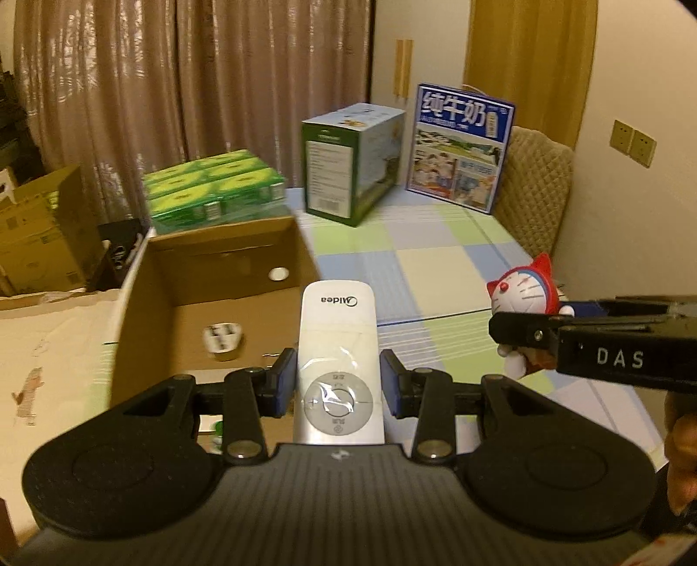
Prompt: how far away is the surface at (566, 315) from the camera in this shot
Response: ~13.5 centimeters

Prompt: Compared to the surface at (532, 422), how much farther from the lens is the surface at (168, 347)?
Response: ~33.3 centimeters

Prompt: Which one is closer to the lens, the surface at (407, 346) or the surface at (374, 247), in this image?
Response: the surface at (407, 346)

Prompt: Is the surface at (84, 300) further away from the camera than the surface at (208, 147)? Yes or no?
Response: no

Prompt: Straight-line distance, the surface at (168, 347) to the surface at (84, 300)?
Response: ~71.6 centimeters

